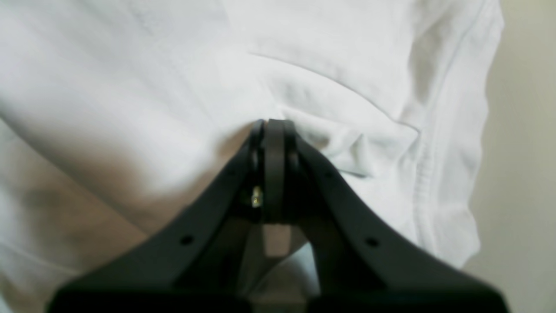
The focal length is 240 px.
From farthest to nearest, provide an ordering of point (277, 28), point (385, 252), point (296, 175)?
point (277, 28) > point (296, 175) > point (385, 252)

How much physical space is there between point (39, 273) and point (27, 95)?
88 millimetres

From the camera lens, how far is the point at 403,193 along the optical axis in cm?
16.1

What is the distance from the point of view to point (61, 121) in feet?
0.374

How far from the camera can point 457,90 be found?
16.6cm

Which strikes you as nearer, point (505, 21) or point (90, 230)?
point (90, 230)

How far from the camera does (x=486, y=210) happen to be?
179 millimetres

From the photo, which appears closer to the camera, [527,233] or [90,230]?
[90,230]

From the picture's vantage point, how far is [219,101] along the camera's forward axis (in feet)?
0.433

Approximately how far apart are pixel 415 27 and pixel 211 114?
148 millimetres

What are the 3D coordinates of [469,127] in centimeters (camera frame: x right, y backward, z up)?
(13.9, -17.2, 2.1)

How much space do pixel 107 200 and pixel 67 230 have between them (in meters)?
0.024

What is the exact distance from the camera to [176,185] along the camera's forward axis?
0.424 feet

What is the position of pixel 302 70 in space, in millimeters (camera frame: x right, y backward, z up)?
(14, -142, 51)

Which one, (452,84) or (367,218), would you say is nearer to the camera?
(367,218)

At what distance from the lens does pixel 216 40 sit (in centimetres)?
13.1

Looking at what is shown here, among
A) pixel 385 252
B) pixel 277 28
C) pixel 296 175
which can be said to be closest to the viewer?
pixel 385 252

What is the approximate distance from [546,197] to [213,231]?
268 mm

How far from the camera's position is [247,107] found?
13.5cm

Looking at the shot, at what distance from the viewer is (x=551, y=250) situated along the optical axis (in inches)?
7.53

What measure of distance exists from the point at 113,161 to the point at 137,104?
3.2cm

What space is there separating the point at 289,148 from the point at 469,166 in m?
0.153

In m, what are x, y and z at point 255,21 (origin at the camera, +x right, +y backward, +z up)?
(-0.013, -0.135, 0.077)
